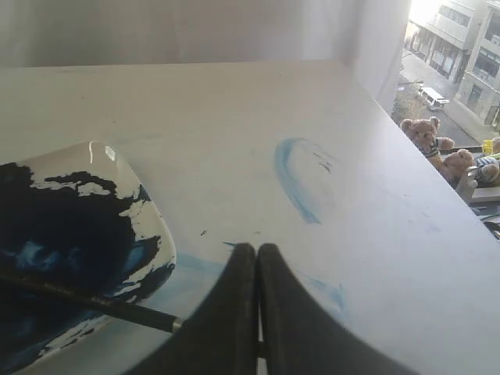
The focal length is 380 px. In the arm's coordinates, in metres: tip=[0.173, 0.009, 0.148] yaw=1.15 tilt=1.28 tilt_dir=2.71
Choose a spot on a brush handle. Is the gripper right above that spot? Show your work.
Brush handle: pixel (127, 312)
Where the gripper would land: below the picture
Error right in the picture ≈ -0.078 m
Error up in the picture ≈ 0.078 m
Picture right, in the arm's axes = (cos(yaw), sin(yaw)) = (cos(1.15), sin(1.15)) = (0.408, 0.913)
Picture up, in the arm's axes = (-sin(yaw), cos(yaw)) = (-0.913, 0.408)
Move = error right × picture right + error up × picture up = -0.078 × (0.408, 0.913) + 0.078 × (-0.913, 0.408) = (-0.103, -0.039) m
New position = tip + move = (0.173, 0.009) + (-0.103, -0.039) = (0.070, -0.030) m
Distance to move = √((-0.103)² + (-0.039)²) = 0.110 m
Lined up (within 0.02 m)? 0.110 ≥ 0.02, so no
